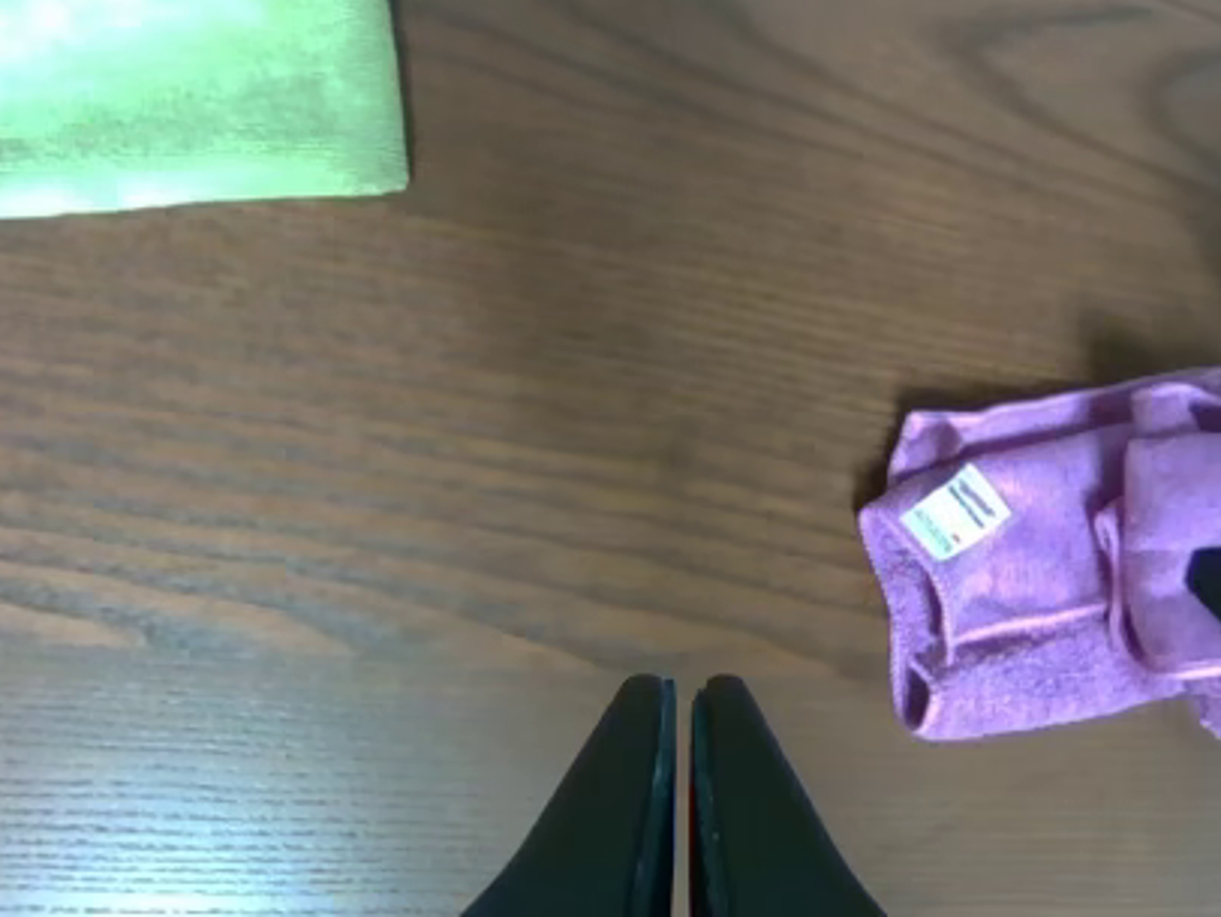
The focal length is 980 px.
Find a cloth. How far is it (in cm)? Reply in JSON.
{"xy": [1054, 629], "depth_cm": 35.3}
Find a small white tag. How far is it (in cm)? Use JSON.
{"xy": [960, 512], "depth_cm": 34.2}
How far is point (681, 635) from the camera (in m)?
0.328
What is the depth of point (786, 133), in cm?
36.7
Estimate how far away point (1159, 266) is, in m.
0.407
